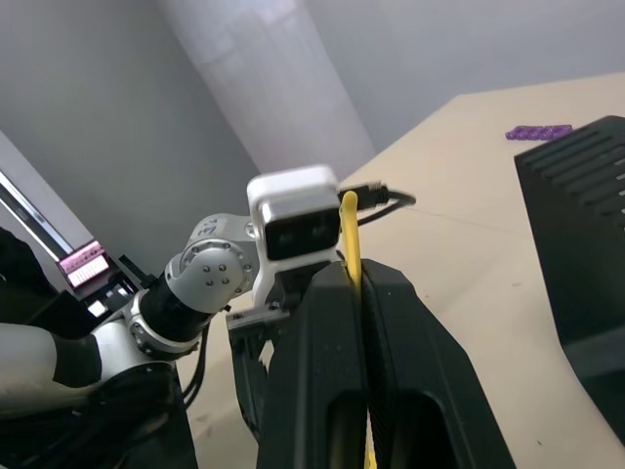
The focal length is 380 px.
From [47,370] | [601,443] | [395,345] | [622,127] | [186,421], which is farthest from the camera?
[186,421]

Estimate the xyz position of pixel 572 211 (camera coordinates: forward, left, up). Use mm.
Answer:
(190, -131, 11)

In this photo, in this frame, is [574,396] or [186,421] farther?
[186,421]

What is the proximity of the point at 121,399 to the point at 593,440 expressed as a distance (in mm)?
330

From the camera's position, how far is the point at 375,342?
0.224ft

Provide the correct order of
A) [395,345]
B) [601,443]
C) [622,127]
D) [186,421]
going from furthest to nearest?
[186,421] → [601,443] → [622,127] → [395,345]

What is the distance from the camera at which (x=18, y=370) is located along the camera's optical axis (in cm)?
25.8

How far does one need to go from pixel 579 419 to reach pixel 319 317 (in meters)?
0.262

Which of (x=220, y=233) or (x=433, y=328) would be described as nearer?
(x=433, y=328)

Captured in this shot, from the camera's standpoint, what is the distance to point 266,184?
0.190 meters

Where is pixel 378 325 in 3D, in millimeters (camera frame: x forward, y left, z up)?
(67, -11, -17)

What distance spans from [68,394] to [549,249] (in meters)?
0.347

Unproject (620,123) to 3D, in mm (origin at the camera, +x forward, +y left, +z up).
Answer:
(183, -150, 53)

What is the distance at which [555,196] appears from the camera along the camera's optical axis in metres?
0.195

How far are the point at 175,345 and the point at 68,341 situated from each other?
0.276ft

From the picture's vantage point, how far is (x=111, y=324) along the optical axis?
313 millimetres

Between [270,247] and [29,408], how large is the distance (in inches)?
8.70

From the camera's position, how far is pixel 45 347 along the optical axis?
0.281 m

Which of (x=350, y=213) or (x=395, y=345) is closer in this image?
(x=395, y=345)

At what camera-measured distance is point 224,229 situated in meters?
0.292

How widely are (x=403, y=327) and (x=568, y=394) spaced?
261 millimetres

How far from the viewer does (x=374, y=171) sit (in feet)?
2.478

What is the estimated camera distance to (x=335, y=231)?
0.681 feet
